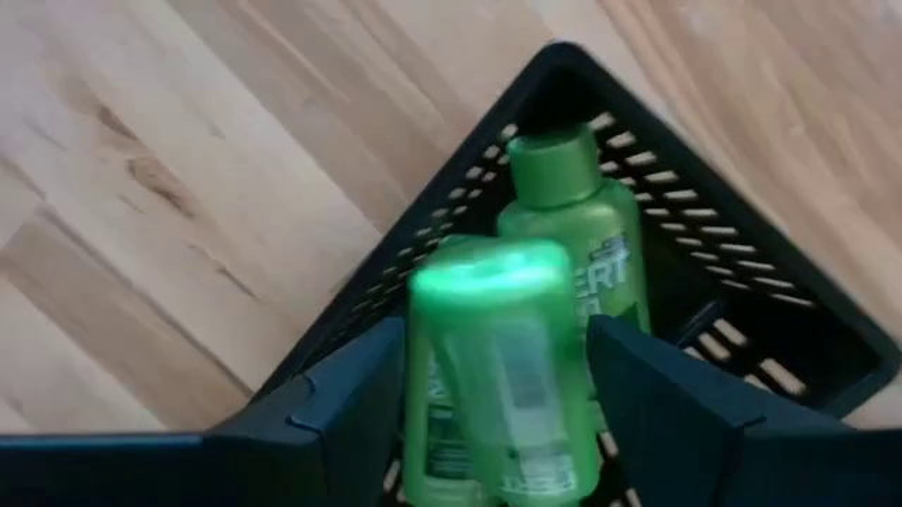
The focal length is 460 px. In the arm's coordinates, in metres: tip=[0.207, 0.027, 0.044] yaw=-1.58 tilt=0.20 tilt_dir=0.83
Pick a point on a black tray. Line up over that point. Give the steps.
Black tray: at (789, 317)
Where the gripper would land: (503, 329)
Offset right in the image ≈ 0.076 m
Offset up in the image ≈ -0.001 m
Image right, in the arm's axes = (cos(yaw), sin(yaw)) = (cos(-1.58), sin(-1.58)) = (-0.009, -1.000)
Image up, in the arm's axes = (-sin(yaw), cos(yaw)) = (1.000, -0.009)
Move = offset right * image right + offset up * image up = 0.076 * (-0.009, -1.000) + (-0.001) * (1.000, -0.009) = (-0.002, -0.076) m
Goal = tip + move = (0.207, 0.027) + (-0.002, -0.076) = (0.205, -0.049) m
Distance to move = sqrt((-0.002)^2 + (-0.076)^2) = 0.076 m
Lined up before the move (within 0.02 m)? 0.076 >= 0.02, so no
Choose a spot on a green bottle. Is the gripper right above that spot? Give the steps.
Green bottle: at (493, 372)
Where the gripper would land: (503, 329)
Offset right in the image ≈ -0.002 m
Offset up in the image ≈ -0.010 m
Image right, in the arm's axes = (cos(yaw), sin(yaw)) = (cos(-1.58), sin(-1.58)) = (-0.009, -1.000)
Image up, in the arm's axes = (-sin(yaw), cos(yaw)) = (1.000, -0.009)
Move = offset right * image right + offset up * image up = -0.002 * (-0.009, -1.000) + (-0.010) * (1.000, -0.009) = (-0.010, 0.002) m
Goal = tip + move = (0.207, 0.027) + (-0.010, 0.002) = (0.197, 0.029) m
Distance to move = sqrt((-0.010)^2 + 0.002^2) = 0.010 m
Lined up (within 0.02 m)? 0.010 < 0.02, so yes
